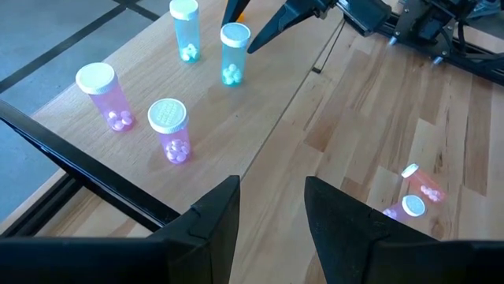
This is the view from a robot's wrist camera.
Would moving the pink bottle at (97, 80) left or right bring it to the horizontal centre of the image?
right

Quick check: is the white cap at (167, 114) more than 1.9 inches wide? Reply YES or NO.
NO

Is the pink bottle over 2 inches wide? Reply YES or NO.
NO

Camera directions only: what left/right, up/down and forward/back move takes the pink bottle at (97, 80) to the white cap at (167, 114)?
2 inches right, then 1 inch down, then 0 inches back

